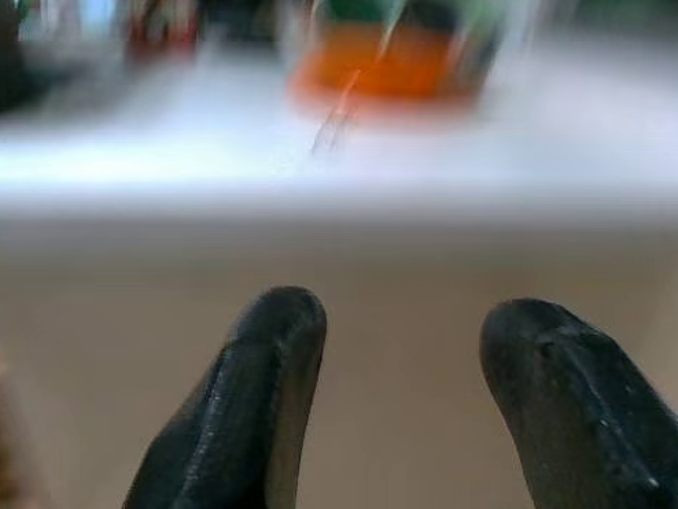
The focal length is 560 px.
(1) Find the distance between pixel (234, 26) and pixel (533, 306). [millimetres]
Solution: 941 millimetres
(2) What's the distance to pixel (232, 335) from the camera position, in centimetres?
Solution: 7.8 centimetres
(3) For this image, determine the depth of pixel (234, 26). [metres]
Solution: 0.929 metres
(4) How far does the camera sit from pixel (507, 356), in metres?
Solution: 0.089 metres
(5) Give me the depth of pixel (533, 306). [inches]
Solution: 3.6 inches
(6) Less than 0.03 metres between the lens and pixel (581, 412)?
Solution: nope
